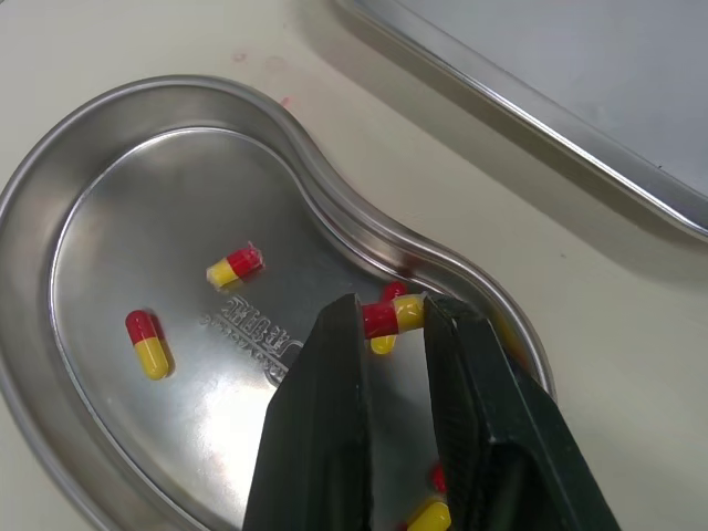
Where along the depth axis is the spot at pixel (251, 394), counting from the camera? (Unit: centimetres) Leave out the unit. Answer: 13.8
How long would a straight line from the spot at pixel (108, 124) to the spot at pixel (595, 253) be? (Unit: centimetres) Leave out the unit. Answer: 17.2
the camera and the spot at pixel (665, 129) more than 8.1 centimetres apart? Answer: Yes
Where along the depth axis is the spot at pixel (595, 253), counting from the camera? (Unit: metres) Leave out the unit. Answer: 0.147
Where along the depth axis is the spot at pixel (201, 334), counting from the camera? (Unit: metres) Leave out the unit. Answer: 0.143
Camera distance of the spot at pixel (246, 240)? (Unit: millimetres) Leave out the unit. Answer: 149
